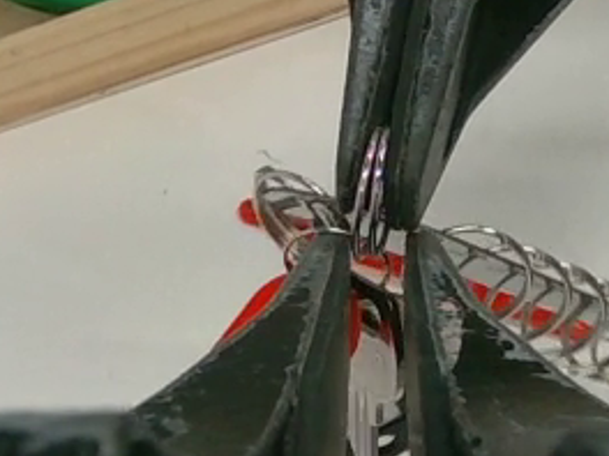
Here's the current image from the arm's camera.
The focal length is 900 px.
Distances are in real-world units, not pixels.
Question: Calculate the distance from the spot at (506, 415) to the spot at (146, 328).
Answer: 360 mm

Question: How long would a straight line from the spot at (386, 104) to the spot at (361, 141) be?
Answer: 7 mm

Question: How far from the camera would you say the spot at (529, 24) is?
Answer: 167 mm

